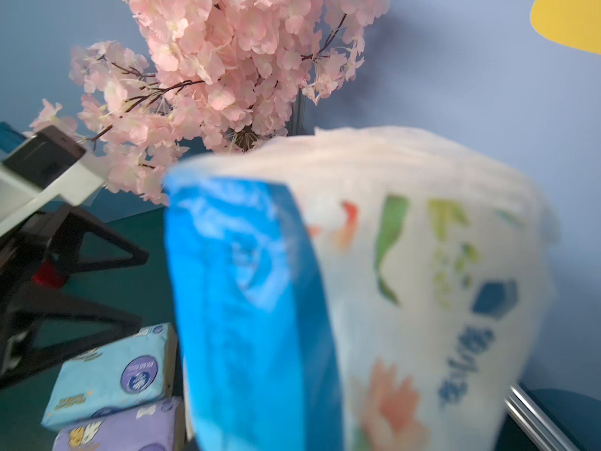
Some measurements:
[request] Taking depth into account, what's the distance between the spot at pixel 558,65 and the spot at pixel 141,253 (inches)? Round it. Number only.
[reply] 20
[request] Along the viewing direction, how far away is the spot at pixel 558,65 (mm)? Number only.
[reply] 267
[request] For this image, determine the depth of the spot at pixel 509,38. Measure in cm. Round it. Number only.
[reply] 30
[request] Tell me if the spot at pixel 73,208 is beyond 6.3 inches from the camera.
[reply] Yes.
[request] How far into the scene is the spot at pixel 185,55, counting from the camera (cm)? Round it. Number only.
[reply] 30
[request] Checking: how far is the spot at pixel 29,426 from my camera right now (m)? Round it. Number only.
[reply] 0.41
